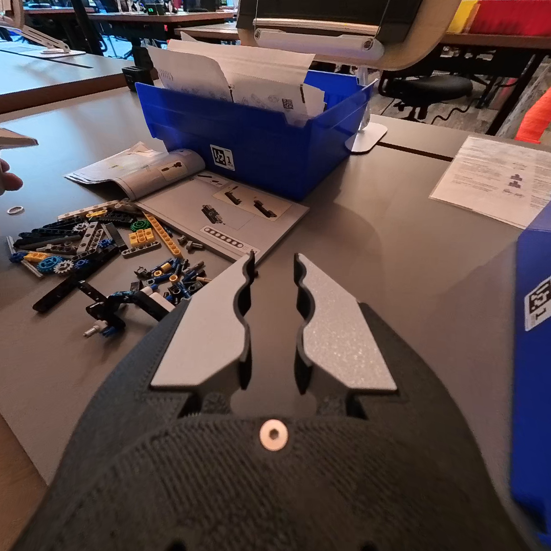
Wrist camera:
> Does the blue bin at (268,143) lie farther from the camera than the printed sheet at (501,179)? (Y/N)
N.
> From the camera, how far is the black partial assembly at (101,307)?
Estimated at 190 mm.
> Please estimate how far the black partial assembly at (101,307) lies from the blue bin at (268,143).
About 242 mm, straight-line.
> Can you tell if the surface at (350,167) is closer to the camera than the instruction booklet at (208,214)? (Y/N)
N.
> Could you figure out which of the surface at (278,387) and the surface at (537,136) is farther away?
The surface at (537,136), by depth.
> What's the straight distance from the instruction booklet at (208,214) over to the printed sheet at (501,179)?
Just about 439 mm.
